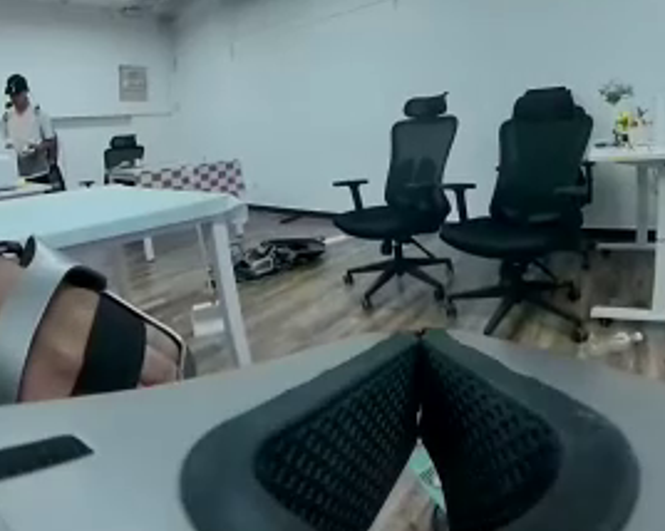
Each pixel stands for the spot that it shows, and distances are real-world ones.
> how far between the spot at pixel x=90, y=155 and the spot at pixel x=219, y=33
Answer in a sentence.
I get 2.52 m.
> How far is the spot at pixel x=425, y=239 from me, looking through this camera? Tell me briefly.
Looks like 2.95 m.
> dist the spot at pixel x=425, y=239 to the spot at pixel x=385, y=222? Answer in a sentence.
I'd say 1.05 m.
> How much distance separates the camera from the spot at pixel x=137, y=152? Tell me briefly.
About 4.08 m.
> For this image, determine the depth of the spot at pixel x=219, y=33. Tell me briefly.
4.46 m from the camera.
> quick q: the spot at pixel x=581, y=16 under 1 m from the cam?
no
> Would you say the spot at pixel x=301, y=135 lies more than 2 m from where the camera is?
yes
